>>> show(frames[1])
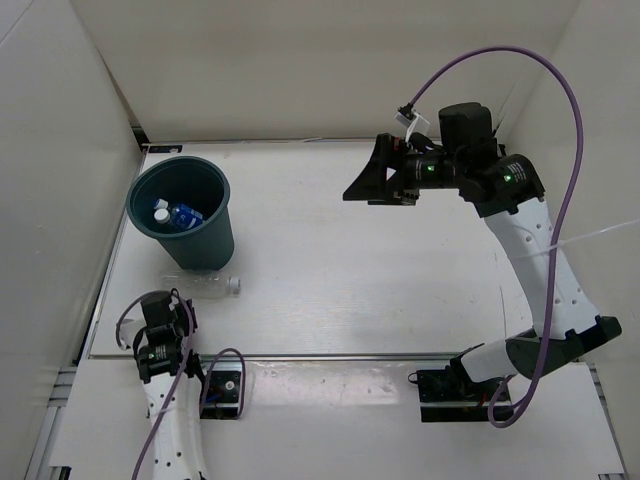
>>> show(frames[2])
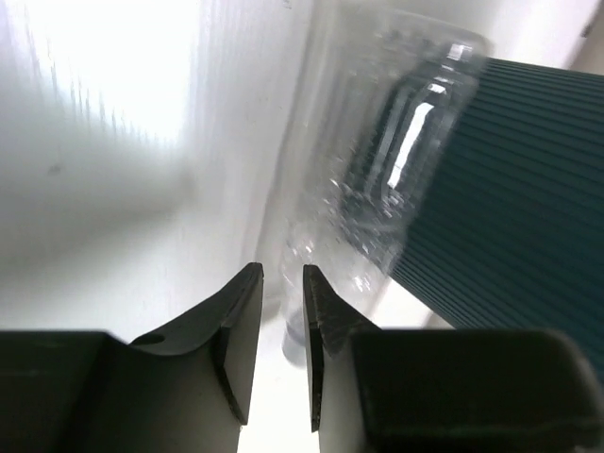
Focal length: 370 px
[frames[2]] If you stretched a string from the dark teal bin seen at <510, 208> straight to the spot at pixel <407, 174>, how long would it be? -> Around 56 millimeters.
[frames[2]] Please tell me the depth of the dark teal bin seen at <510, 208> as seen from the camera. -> 172 millimeters.
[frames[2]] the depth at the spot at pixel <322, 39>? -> It's roughly 166 millimeters from the lens.
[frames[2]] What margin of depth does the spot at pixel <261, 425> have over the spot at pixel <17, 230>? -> The spot at pixel <261, 425> is 255 millimeters farther back.
